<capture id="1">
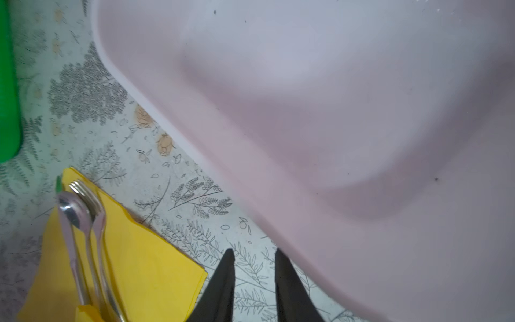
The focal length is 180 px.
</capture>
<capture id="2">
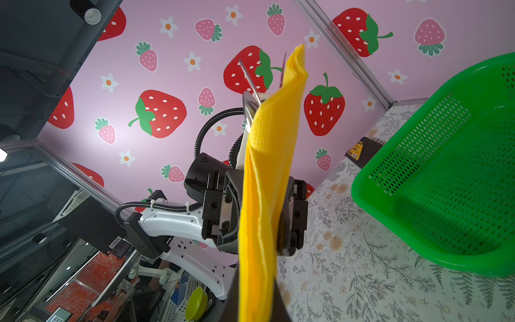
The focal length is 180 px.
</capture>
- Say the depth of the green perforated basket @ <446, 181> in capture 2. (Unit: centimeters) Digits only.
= 36.4
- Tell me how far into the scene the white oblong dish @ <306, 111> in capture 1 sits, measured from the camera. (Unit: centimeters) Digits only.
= 13.3
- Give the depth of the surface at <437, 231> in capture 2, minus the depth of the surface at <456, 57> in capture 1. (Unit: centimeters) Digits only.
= 21.8
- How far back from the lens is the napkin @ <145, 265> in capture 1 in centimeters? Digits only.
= 17.5
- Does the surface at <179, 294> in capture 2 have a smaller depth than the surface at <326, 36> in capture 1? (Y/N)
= N
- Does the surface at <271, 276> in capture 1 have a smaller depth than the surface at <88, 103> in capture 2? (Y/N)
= Y
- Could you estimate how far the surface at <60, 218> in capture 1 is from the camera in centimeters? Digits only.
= 21.2
